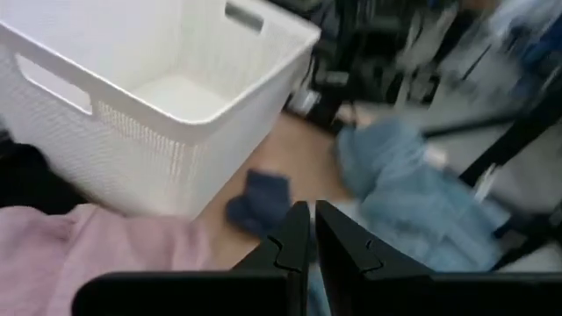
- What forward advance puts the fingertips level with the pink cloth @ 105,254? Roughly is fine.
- 10 cm
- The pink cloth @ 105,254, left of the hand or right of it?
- left
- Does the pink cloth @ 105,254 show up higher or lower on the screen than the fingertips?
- lower
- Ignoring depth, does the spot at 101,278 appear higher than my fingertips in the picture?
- no
